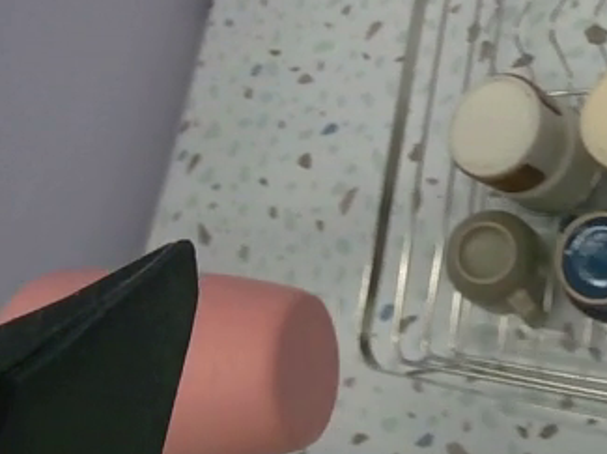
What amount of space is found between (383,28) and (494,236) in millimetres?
297

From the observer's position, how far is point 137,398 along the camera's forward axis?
0.13 metres

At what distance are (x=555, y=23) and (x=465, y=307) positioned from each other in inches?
9.13

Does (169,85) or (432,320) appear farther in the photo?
(169,85)

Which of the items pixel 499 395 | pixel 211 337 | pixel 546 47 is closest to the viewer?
pixel 211 337

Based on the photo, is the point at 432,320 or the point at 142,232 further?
the point at 142,232

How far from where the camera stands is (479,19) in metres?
0.60

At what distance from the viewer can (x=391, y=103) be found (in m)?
0.65

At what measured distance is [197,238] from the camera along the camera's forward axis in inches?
31.07

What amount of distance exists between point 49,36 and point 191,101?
160mm

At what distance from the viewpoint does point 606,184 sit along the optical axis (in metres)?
0.48

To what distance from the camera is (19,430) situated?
0.09 metres

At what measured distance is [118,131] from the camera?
0.87 meters

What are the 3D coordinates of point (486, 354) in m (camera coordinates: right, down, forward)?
(0.132, 0.092, 0.524)

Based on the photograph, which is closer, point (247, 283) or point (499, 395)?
point (247, 283)

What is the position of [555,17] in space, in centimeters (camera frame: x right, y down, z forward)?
(19.7, -16.4, 54.6)

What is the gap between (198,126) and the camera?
837 millimetres

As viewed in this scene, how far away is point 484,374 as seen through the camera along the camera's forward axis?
0.52 meters

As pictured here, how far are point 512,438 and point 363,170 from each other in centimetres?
26.3

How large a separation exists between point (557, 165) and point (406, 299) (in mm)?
193

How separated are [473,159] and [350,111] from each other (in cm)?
26.0

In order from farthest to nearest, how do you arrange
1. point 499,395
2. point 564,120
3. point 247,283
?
1. point 499,395
2. point 564,120
3. point 247,283

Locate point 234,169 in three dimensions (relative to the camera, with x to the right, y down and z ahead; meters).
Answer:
(-0.069, -0.061, 0.775)
